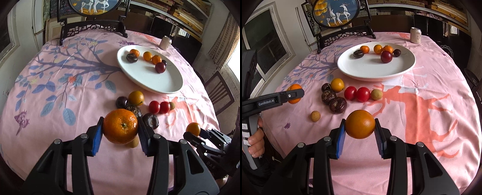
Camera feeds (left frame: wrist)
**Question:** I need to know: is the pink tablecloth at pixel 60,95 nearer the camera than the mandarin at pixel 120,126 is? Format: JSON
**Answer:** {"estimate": false}

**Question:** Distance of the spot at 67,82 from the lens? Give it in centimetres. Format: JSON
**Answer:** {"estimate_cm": 21.9}

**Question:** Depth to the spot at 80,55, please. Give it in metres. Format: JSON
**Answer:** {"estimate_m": 0.300}

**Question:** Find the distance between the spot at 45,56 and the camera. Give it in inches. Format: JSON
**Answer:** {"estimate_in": 10.8}

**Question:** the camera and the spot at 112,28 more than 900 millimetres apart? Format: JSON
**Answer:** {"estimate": false}

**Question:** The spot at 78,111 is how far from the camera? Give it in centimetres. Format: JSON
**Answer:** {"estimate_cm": 18.3}

